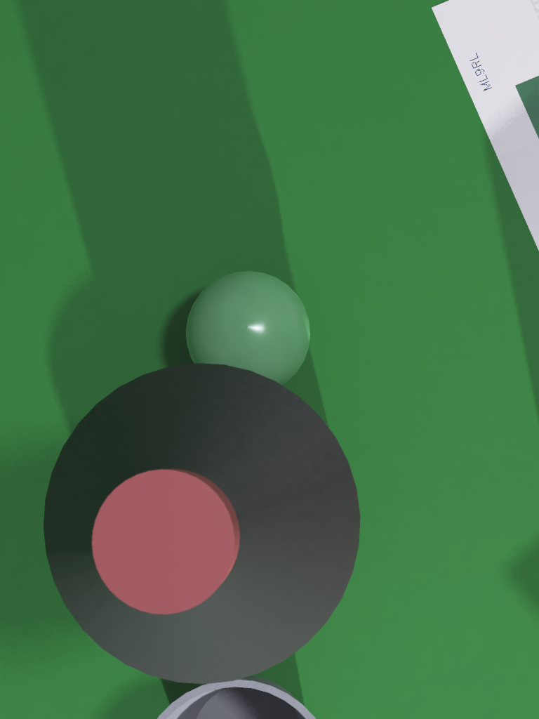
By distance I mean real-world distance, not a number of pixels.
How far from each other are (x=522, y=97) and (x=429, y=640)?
0.264 m

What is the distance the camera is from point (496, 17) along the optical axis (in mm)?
567

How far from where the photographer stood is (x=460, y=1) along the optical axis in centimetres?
56.8

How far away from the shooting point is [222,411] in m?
0.298

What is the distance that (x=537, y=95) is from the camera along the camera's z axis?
56.3cm

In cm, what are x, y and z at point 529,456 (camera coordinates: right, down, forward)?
(12.3, 4.6, 54.8)

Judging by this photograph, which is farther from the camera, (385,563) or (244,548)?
(385,563)

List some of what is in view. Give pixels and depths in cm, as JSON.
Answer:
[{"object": "bottle", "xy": [201, 523], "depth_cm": 24.2}]

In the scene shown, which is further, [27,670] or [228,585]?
[27,670]

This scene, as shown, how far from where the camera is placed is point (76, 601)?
0.309 m

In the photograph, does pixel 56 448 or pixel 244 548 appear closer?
pixel 244 548

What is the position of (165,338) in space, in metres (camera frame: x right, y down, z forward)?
(-0.050, -0.010, 0.560)

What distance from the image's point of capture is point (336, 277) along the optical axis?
55.9 cm

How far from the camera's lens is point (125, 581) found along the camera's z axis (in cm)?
24.2

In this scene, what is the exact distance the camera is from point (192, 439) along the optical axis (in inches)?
11.08

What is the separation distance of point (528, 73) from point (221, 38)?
151 millimetres

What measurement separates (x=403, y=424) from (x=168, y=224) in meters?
0.150

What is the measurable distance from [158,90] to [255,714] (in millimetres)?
303
